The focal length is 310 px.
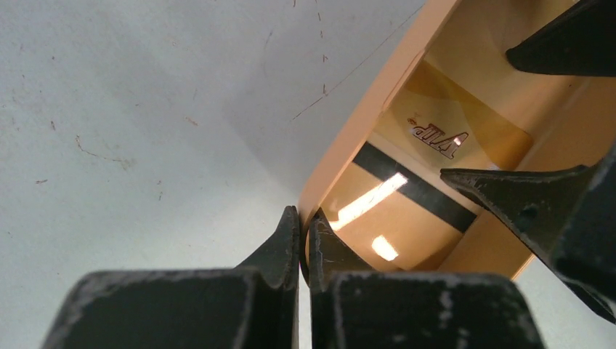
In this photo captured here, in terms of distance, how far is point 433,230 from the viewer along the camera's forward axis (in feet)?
0.557

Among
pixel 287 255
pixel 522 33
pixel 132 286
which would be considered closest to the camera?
pixel 132 286

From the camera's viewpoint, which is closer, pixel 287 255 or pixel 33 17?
pixel 287 255

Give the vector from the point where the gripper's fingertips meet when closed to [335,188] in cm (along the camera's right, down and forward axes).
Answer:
(1.5, -1.1, 1.2)

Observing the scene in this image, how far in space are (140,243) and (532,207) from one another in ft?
0.708

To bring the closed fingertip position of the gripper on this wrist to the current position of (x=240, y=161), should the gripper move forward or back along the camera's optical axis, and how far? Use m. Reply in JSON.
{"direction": "forward", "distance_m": 0.056}

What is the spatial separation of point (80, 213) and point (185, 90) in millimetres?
107

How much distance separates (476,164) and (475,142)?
12mm

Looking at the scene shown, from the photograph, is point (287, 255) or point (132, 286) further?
point (287, 255)

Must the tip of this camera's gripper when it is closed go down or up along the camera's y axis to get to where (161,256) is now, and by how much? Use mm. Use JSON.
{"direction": "down", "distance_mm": 36}

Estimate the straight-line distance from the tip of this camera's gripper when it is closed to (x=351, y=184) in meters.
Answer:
0.029

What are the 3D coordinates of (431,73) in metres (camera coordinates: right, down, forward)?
(0.061, -0.051, 0.155)

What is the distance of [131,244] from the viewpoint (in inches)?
8.15

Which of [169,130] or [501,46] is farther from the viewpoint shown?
[169,130]

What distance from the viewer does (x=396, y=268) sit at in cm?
17.3

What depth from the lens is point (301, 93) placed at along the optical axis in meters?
0.203

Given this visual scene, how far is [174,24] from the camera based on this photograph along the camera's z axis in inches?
7.78

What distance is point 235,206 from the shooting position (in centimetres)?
20.7

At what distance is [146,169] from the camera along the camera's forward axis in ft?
0.668

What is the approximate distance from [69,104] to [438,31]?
0.220 metres

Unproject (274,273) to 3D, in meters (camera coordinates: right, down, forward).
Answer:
(-0.008, 0.023, 0.074)

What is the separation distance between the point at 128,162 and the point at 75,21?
94mm

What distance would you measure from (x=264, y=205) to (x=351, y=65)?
109 mm

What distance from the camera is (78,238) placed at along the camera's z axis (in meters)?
0.205

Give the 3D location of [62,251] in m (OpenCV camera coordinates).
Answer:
(-0.165, 0.051, 0.206)

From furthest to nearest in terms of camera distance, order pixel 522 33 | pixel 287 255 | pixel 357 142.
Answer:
pixel 522 33, pixel 357 142, pixel 287 255

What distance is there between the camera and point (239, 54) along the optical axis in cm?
20.0
